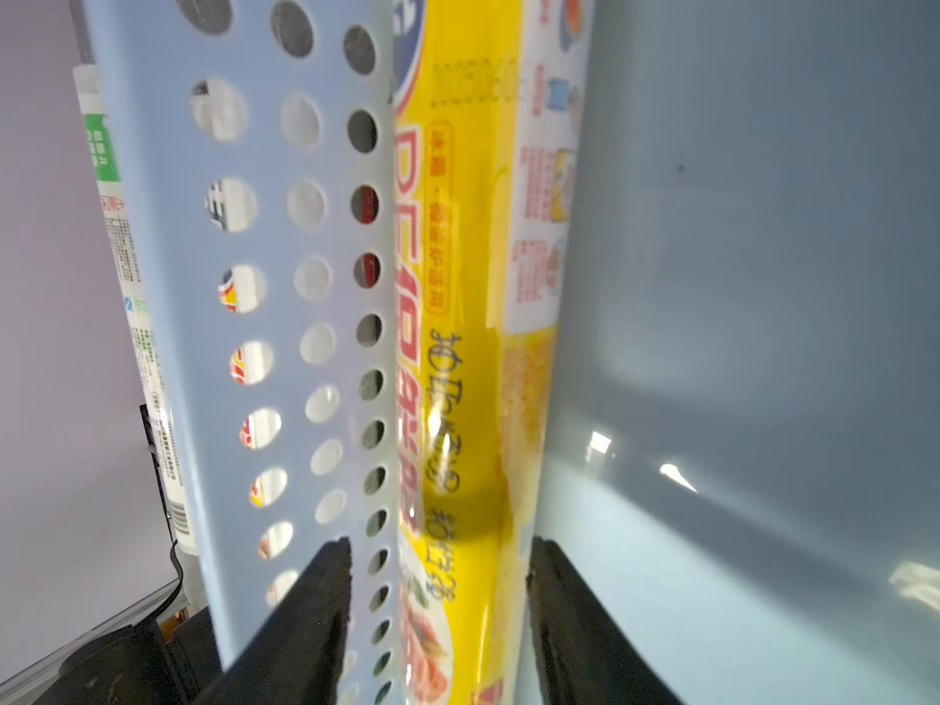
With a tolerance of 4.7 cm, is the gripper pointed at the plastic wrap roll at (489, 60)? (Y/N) N
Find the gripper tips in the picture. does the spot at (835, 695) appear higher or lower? lower
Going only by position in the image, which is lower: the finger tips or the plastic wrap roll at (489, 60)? the finger tips
